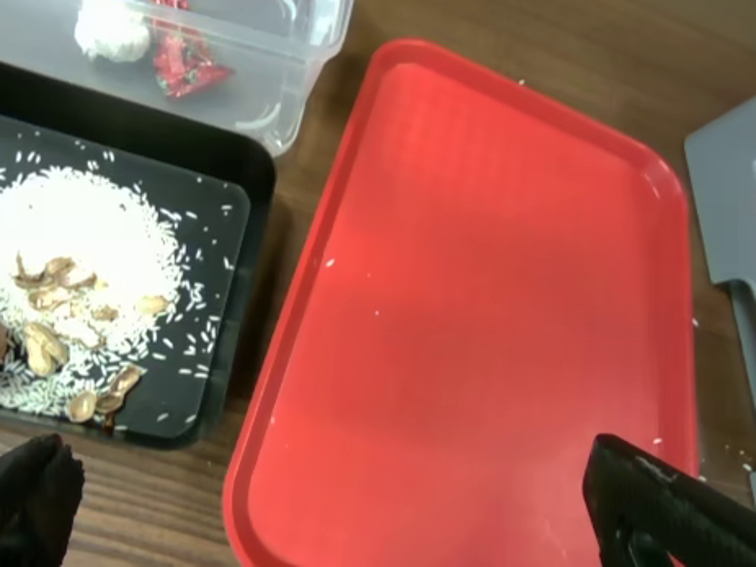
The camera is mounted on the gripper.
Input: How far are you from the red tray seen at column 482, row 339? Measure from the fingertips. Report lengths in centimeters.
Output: Straight-line range from the fingertips to the red tray seen at column 482, row 339: 28.4 centimeters.
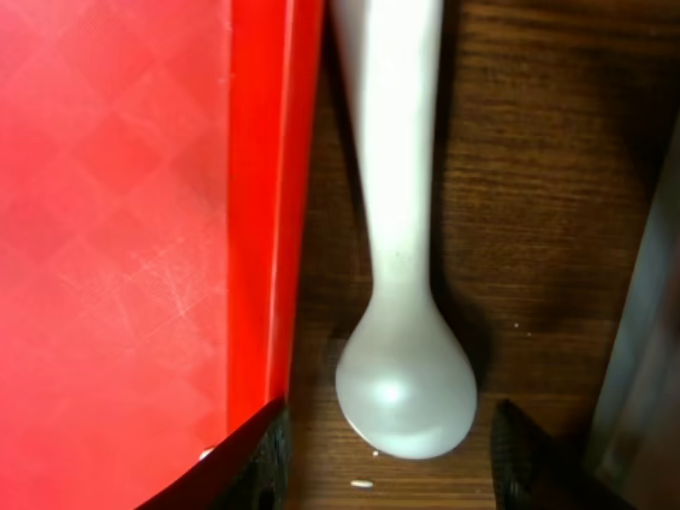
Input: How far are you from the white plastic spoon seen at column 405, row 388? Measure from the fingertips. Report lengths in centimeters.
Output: Straight-line range from the fingertips to the white plastic spoon seen at column 405, row 388: 1.0 centimeters.
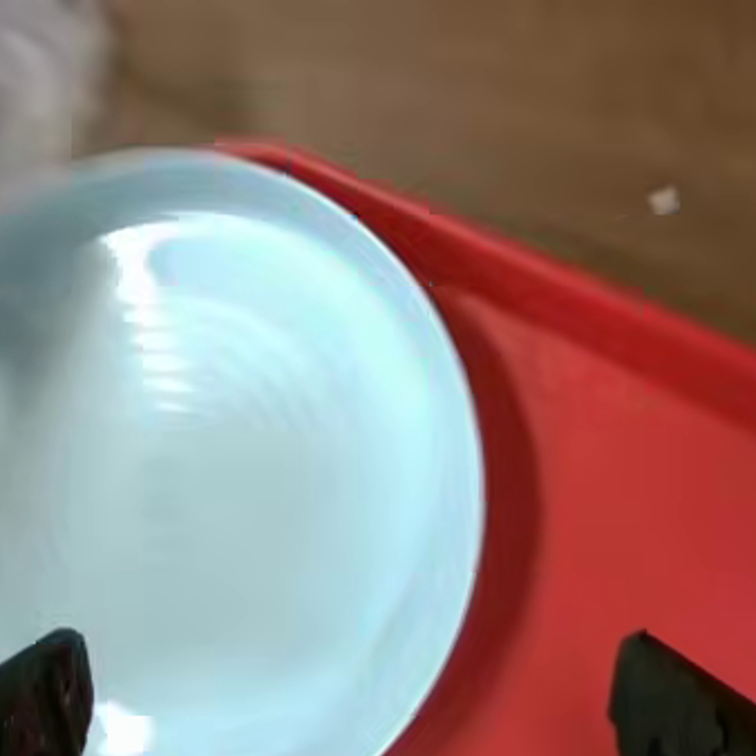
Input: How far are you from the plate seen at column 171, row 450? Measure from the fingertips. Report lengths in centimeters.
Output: Straight-line range from the fingertips to the plate seen at column 171, row 450: 15.0 centimeters.
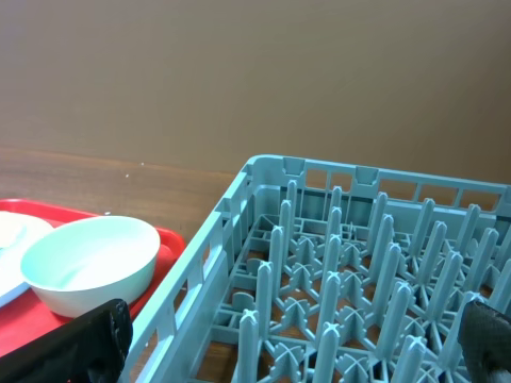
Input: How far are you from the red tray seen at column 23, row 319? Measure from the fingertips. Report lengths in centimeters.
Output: Straight-line range from the fingertips to the red tray seen at column 23, row 319: 33.4 centimeters.
